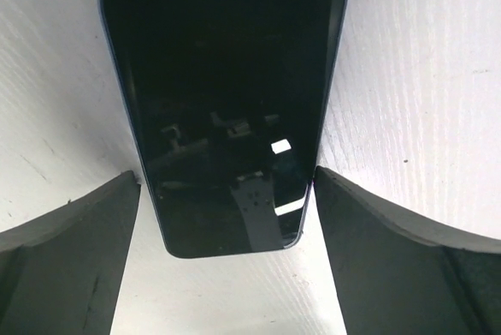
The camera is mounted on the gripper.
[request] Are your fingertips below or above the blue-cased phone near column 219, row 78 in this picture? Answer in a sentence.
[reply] In the picture, the fingertips are below the blue-cased phone near column 219, row 78.
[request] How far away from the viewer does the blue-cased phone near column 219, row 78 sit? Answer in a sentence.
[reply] The distance between the lens and the blue-cased phone near column 219, row 78 is 10.8cm.
